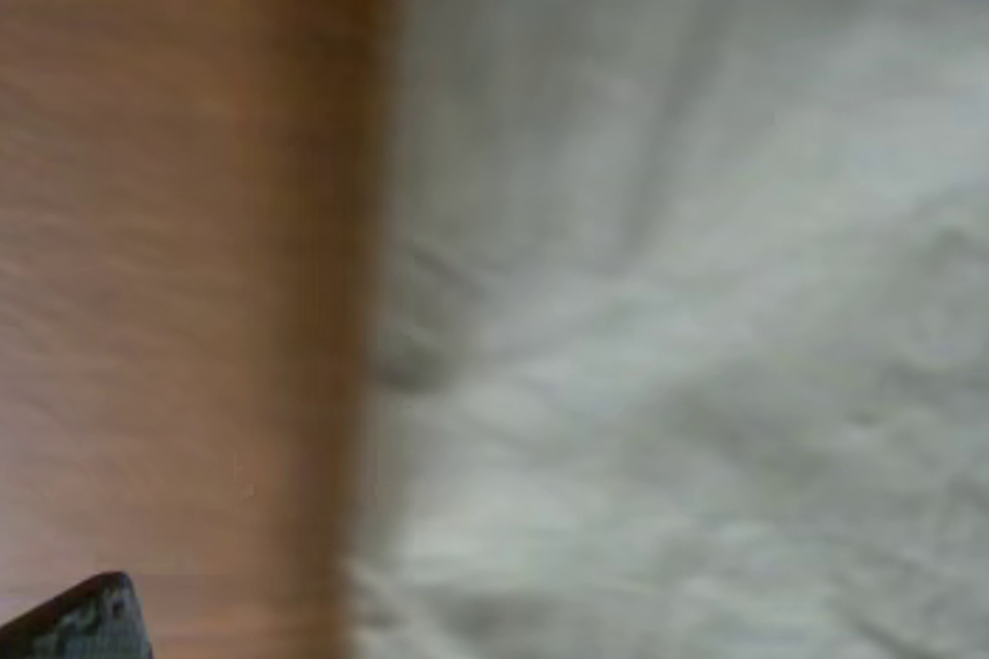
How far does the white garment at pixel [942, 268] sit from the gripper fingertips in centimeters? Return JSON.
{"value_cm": 14.3}
